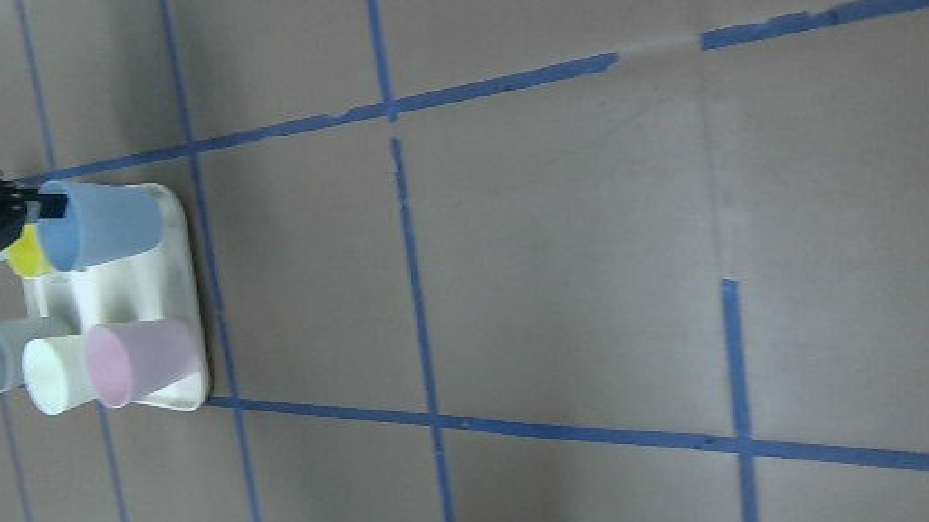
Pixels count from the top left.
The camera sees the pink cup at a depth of 74.5 cm.
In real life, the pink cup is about 9.9 cm long.
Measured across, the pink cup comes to 6.8 cm.
